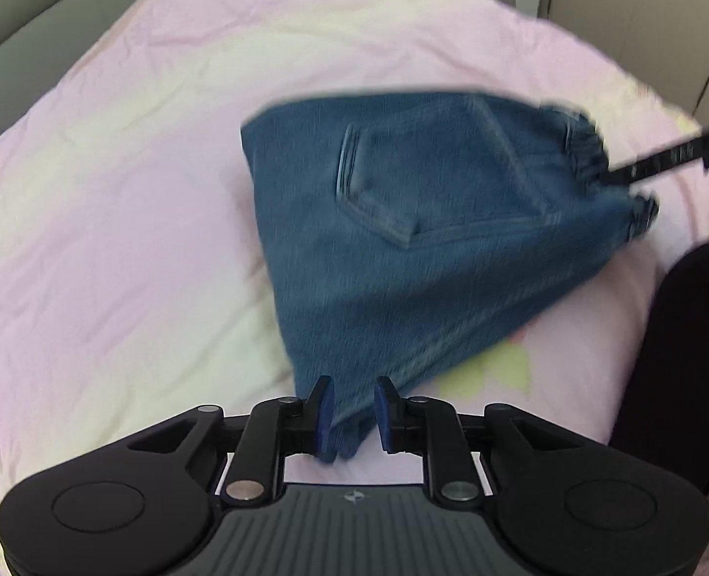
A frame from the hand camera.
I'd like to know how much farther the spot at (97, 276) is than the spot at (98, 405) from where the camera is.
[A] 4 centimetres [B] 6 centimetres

B

